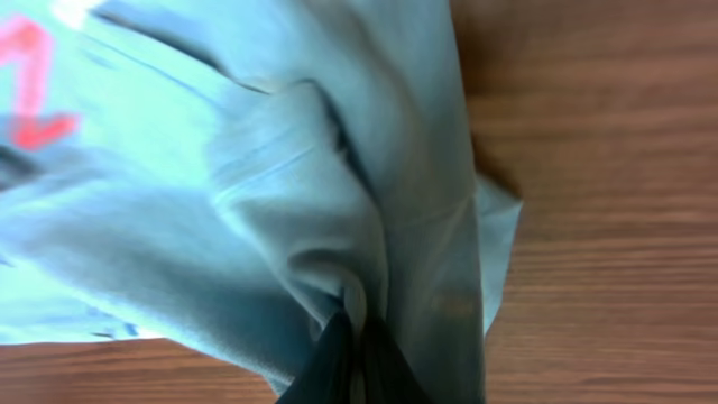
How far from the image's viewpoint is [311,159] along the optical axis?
5.63 inches

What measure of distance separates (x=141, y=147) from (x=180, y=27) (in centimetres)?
5.9

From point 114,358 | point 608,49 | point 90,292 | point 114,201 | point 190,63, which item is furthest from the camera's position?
point 114,358

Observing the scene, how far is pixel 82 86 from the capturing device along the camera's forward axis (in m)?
0.157

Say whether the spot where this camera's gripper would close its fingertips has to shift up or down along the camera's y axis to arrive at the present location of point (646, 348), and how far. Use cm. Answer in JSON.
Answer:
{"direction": "down", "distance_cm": 3.7}

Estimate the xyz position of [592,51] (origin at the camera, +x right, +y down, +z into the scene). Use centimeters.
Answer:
(7.9, -5.0, 12.1)

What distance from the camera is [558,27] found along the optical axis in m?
0.119

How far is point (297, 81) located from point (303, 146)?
0.080 ft

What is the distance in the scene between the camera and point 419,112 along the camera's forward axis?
132 millimetres

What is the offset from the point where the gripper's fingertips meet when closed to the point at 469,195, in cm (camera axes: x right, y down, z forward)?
(4.4, -3.7, 4.6)

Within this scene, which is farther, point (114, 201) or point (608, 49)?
point (114, 201)

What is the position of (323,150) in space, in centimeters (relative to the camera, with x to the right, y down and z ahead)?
(-1.2, -1.9, 14.0)

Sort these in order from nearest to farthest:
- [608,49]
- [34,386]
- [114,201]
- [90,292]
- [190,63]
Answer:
1. [608,49]
2. [190,63]
3. [114,201]
4. [90,292]
5. [34,386]

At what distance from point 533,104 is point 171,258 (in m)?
0.182

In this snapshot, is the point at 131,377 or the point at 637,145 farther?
the point at 131,377

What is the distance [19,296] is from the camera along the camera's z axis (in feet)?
0.762

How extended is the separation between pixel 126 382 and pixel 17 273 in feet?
0.363

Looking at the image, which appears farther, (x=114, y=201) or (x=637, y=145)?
(x=114, y=201)

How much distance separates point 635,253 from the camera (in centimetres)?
15.2

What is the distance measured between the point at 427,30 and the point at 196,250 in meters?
0.146

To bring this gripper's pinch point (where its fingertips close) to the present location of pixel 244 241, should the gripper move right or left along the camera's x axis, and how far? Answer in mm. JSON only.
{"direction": "left", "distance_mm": 52}

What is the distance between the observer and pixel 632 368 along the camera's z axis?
0.595 ft

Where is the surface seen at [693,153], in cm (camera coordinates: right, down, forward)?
(12.2, -1.7, 13.0)

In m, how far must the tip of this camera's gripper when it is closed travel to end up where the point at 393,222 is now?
0.057

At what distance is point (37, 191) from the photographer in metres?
0.189

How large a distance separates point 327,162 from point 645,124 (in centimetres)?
11.6

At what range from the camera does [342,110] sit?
13.6 cm
